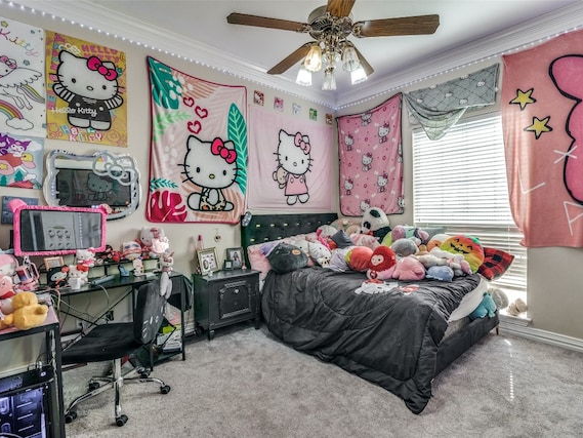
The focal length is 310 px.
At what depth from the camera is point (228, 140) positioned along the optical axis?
332 cm

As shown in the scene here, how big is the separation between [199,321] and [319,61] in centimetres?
249

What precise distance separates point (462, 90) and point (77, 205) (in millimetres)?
3672

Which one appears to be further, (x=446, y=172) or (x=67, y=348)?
(x=446, y=172)

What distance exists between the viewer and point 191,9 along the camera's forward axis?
2.53 metres

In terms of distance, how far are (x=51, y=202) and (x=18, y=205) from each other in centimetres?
33

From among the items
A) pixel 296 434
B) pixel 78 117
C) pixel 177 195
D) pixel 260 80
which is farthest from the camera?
pixel 260 80

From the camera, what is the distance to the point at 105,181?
8.53 ft

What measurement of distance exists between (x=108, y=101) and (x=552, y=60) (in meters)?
3.75

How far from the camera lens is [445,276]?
2.40 metres

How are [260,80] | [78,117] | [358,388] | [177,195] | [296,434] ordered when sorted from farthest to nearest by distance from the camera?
[260,80] → [177,195] → [78,117] → [358,388] → [296,434]

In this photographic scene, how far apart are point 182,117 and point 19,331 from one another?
2.19 metres

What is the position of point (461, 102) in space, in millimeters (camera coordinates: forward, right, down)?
(3094, 1744, -1195)

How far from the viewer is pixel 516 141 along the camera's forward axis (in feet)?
9.03

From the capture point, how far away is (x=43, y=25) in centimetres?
237

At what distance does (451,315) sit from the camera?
217 cm

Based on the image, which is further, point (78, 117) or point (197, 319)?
point (197, 319)

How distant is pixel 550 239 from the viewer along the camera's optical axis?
8.49 ft

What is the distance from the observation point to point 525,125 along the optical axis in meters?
2.70

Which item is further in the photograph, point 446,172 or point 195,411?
point 446,172

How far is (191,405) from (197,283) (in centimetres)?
125

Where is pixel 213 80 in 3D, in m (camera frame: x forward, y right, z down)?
(3.24, -0.80, -1.43)

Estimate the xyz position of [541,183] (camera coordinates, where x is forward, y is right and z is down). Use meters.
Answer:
(2.62, 2.20, -0.31)
